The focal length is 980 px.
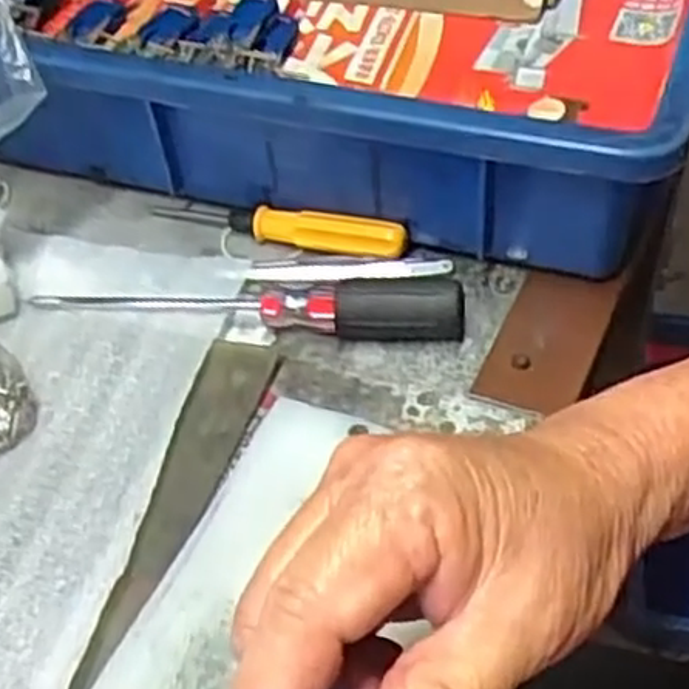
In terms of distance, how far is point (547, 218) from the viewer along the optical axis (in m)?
0.40

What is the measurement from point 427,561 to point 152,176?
1.011 ft

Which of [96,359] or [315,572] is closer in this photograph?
[315,572]

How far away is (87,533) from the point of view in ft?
1.08

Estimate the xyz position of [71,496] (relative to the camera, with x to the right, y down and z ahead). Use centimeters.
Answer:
(-9.6, 5.4, 34.1)

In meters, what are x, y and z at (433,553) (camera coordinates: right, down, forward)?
(0.018, 0.042, 0.196)

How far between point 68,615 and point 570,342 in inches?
8.22

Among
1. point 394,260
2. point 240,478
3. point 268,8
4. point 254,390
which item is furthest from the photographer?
point 268,8

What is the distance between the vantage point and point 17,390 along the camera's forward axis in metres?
0.37

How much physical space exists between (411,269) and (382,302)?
0.145ft

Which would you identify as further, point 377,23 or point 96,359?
point 377,23

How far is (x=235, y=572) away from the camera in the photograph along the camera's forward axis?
30.4 centimetres

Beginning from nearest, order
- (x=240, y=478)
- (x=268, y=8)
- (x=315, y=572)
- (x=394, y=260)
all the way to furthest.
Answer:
(x=315, y=572)
(x=240, y=478)
(x=394, y=260)
(x=268, y=8)

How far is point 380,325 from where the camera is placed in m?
0.38

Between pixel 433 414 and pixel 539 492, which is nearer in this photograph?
pixel 539 492

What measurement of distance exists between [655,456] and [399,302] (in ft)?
0.52

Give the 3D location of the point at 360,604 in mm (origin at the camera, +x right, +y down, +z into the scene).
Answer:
(3, 51, 189)

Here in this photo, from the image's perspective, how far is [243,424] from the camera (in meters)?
0.36

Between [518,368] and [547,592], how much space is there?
0.18 meters

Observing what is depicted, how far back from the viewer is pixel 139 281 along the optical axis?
1.406ft

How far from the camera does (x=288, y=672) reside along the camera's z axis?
186mm

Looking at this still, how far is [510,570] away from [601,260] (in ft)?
0.75

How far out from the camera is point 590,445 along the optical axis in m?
0.23
